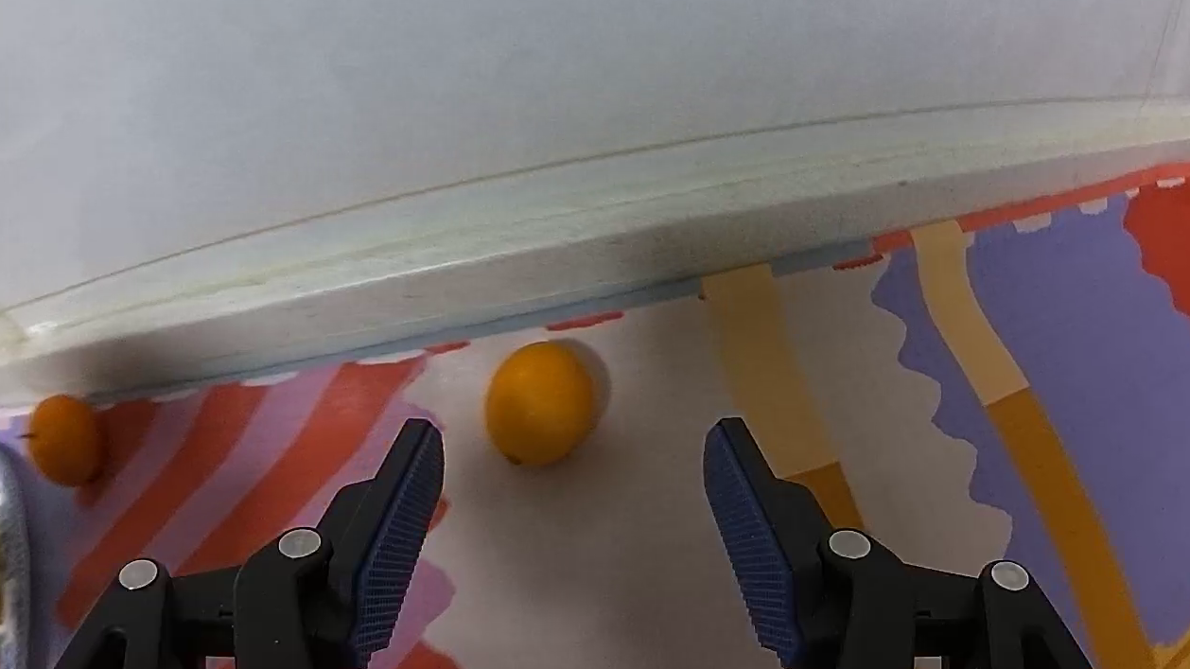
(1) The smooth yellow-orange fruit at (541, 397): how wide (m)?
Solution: roughly 0.032 meters
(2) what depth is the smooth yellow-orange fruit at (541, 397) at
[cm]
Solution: roughly 16.5 centimeters
